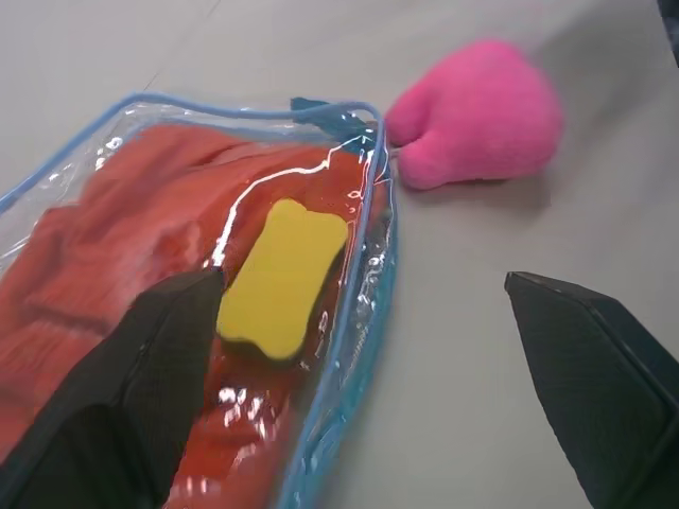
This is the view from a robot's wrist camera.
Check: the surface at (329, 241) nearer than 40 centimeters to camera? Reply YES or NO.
YES
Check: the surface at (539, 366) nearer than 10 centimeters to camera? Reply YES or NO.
YES
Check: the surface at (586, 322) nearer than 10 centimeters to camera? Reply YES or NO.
YES
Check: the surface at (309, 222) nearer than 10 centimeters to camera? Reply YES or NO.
NO
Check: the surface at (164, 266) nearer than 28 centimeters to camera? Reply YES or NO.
YES
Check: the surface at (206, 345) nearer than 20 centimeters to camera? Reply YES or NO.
YES
